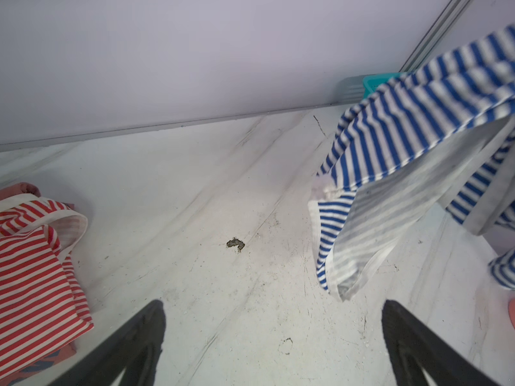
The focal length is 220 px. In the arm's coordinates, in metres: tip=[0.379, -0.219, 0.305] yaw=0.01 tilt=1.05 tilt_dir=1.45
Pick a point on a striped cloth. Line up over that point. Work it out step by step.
Striped cloth: at (31, 314)
Spot straight below the gripper: (232, 334)
Gap right in the picture ~ -0.225 m
Gap up in the picture ~ 0.016 m
Picture right, in the arm's axes = (cos(yaw), sin(yaw)) = (cos(0.01), sin(0.01)) = (1.000, 0.010)
Picture up, in the arm's axes = (-sin(yaw), cos(yaw)) = (-0.010, 1.000)
Move = gap right * picture right + gap up * picture up = -0.225 * (1.000, 0.010) + 0.016 * (-0.010, 1.000) = (-0.225, 0.014) m
Goal = tip + move = (0.379, -0.219) + (-0.225, 0.014) = (0.154, -0.205) m
Length of the move = sqrt((-0.225)**2 + 0.014**2) = 0.225 m
Lined up before moving (within 0.02 m)? 0.225 >= 0.02, so no
